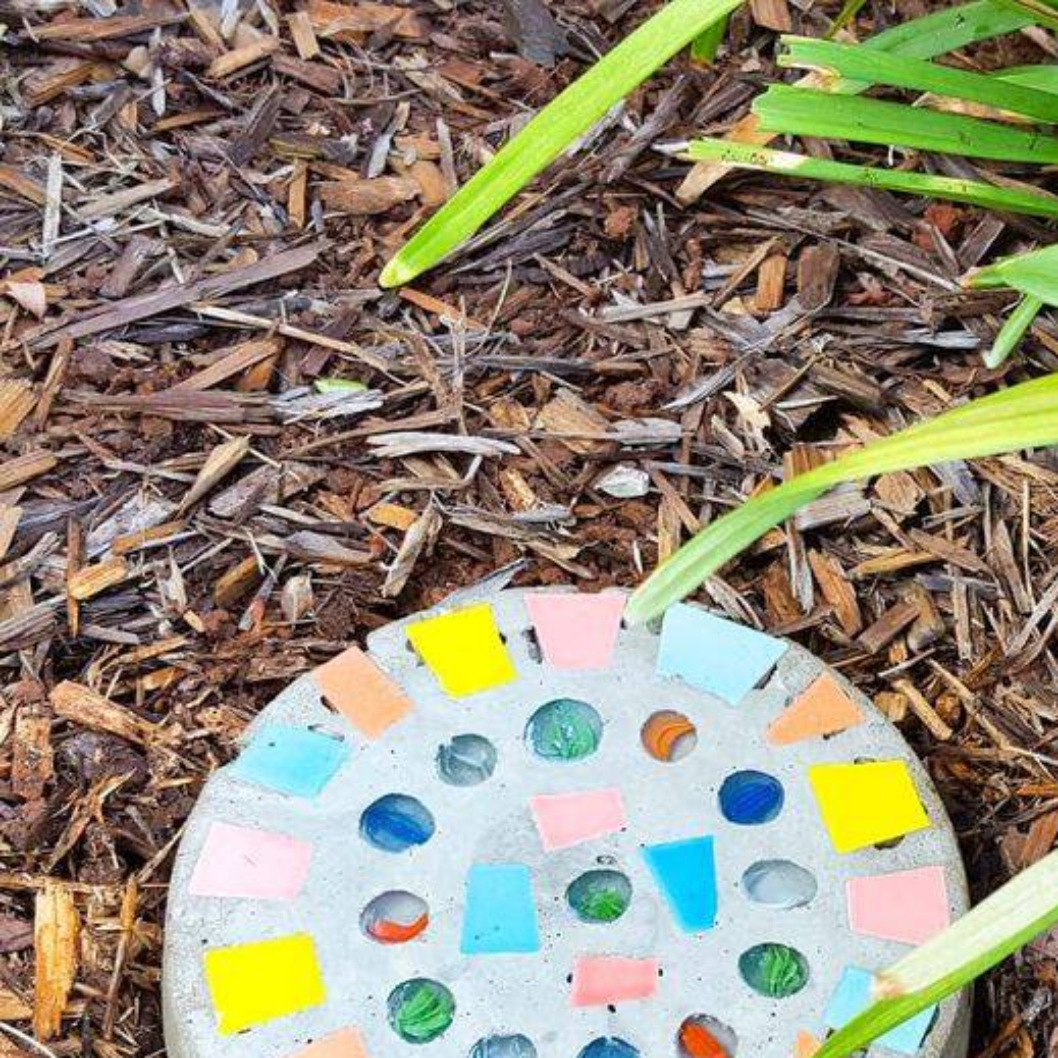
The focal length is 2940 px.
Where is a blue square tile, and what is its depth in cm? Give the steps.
Location: (714, 653)
Edge pixels: (661, 639), (773, 667)
Apparent span = sqrt((773 - 661)^2 + (667 - 639)^2) = 115 px
Actual span: about 3.0 cm
Depth = focal length * actual span / apparent span = 2940 * 3.0 / 115 = 76.7 cm
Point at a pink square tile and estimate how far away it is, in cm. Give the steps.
Location: (249, 865)
Edge pixels: (194, 865), (310, 865)
Apparent span = 310 - 194 = 116 px
Actual span: about 2.8 cm
Depth = focal length * actual span / apparent span = 2940 * 2.8 / 116 = 71.0 cm
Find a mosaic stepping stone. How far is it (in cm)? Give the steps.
Location: (561, 969)
Edge pixels: (170, 1048), (959, 889)
Apparent span = sqrt((959 - 170)^2 + (1048 - 889)^2) = 805 px
Actual span: about 19.4 cm
Depth = focal length * actual span / apparent span = 2940 * 19.4 / 805 = 70.9 cm
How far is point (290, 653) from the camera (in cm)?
78.6
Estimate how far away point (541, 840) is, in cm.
72.7
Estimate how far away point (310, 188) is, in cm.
85.8
